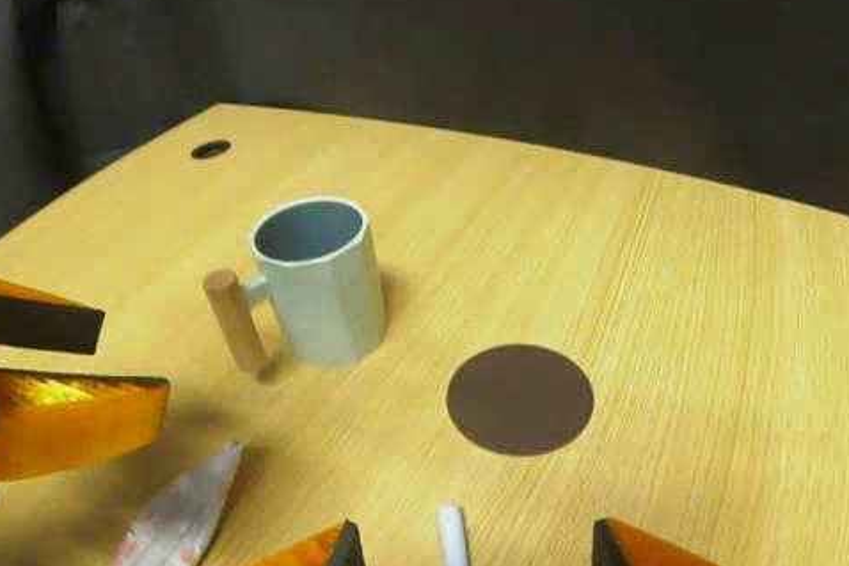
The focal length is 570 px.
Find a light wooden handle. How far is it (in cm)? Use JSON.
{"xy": [222, 286], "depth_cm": 28.7}
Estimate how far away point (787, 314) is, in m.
0.362
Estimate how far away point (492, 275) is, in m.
0.412
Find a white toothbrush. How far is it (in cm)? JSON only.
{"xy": [452, 513], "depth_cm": 26.3}
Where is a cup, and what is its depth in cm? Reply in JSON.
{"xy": [317, 277], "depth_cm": 29.8}
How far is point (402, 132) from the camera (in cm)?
61.0
